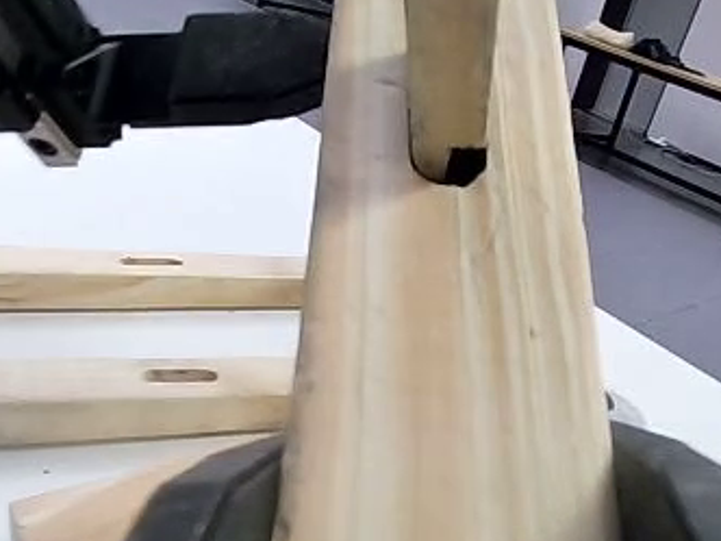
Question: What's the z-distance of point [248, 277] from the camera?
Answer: about 15.3 in

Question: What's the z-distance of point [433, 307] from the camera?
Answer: about 3.6 in

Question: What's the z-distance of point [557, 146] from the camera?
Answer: about 4.4 in

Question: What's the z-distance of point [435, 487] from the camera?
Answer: about 3.0 in

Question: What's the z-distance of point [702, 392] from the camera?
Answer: about 16.1 in

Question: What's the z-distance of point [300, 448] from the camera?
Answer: about 3.2 in

